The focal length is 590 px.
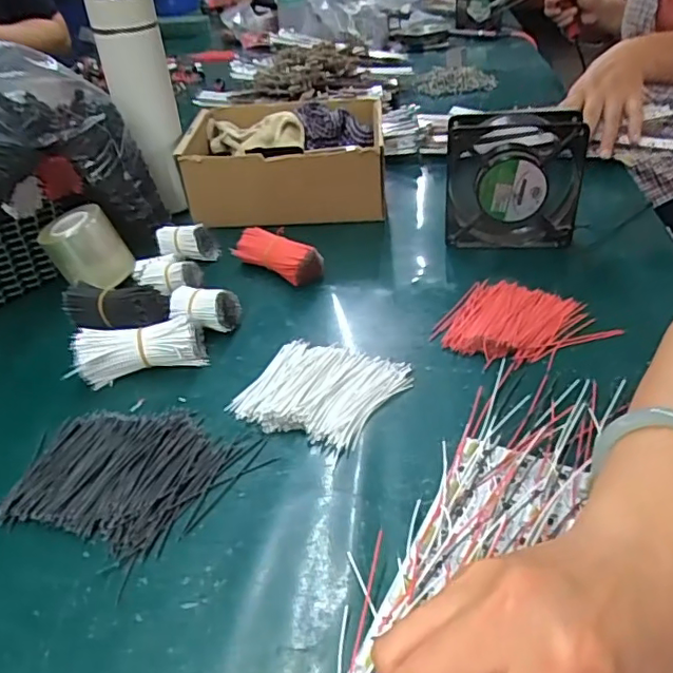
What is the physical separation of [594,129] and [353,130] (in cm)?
29.8

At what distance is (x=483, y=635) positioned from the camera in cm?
19.8

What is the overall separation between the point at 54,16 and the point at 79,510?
1.422m

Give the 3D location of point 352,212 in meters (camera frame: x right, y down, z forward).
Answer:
(0.018, -0.134, 0.639)

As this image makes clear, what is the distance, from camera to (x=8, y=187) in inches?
19.10

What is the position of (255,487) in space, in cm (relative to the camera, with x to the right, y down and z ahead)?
(-4.9, 9.1, 35.7)

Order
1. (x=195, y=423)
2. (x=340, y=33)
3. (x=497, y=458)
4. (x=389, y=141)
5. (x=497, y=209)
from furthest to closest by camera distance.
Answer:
(x=340, y=33) > (x=389, y=141) > (x=497, y=209) > (x=195, y=423) > (x=497, y=458)

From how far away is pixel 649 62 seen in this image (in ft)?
2.451

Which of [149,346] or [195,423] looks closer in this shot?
[195,423]

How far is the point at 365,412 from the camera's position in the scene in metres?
0.401

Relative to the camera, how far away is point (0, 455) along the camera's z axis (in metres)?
0.389

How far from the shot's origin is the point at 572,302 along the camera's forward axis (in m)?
0.491

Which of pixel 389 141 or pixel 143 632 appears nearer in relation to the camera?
pixel 143 632

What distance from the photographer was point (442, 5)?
6.416 feet

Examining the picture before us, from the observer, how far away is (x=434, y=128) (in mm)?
795

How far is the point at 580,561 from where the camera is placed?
216 millimetres

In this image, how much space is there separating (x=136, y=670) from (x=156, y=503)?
9.2 centimetres

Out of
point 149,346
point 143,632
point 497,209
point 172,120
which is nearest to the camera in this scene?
point 143,632

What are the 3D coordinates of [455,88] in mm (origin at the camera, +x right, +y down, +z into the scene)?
(218, -457, 1090)

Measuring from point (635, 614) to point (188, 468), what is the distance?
0.257m

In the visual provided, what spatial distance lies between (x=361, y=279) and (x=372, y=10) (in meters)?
1.277

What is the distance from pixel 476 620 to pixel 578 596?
35 mm
